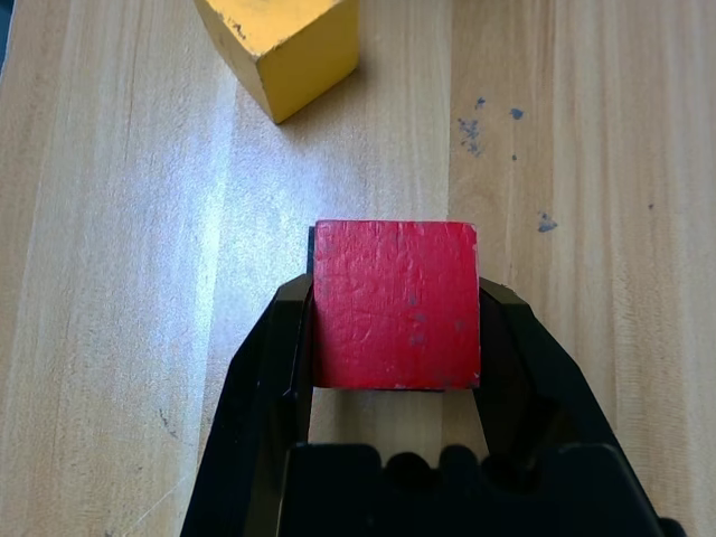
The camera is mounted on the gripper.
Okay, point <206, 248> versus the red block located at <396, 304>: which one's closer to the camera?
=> red block located at <396, 304>
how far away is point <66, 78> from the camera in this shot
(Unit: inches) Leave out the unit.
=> 7
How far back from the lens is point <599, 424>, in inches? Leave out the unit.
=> 3
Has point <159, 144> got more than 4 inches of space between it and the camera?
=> Yes
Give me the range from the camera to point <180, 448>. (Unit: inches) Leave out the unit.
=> 6
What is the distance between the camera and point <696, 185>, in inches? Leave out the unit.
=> 6
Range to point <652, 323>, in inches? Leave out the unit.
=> 6
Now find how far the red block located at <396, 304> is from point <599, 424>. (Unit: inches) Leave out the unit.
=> 2
